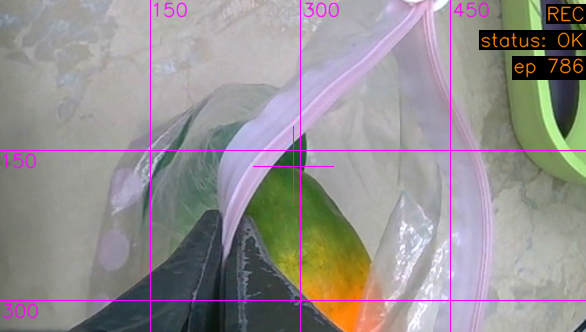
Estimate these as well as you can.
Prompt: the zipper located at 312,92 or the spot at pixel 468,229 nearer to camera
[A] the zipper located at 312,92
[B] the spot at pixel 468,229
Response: [A]

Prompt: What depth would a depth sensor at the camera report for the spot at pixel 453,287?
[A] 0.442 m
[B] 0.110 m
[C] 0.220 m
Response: [C]

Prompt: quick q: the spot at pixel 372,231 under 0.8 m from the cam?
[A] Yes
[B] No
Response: [A]

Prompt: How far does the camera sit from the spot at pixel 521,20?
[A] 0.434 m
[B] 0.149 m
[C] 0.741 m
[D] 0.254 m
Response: [A]

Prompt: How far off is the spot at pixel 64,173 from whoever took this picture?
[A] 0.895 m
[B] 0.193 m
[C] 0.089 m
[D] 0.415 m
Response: [D]

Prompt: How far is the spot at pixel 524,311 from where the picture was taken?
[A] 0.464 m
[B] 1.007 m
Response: [A]

